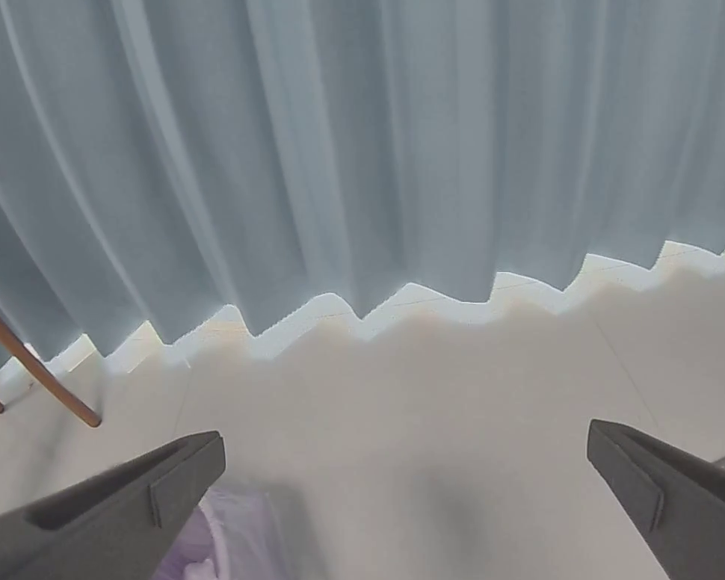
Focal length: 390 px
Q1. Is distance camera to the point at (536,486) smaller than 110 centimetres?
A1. yes

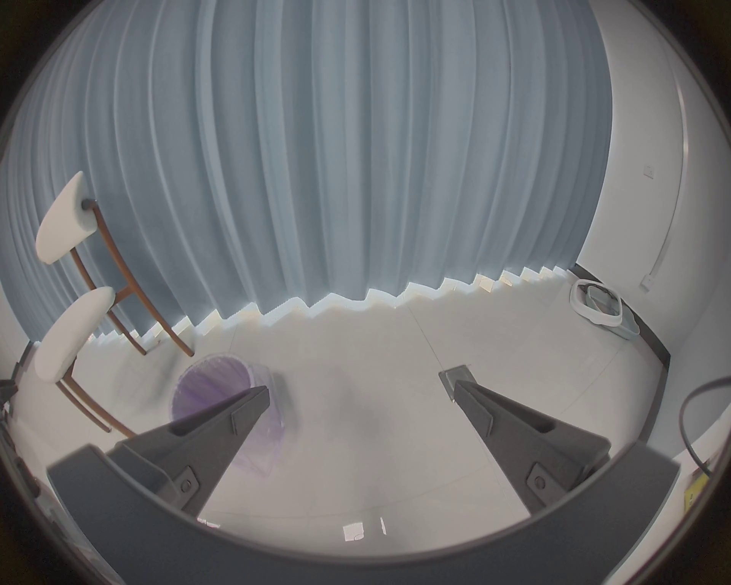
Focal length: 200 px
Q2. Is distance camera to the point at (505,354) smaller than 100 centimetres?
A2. yes

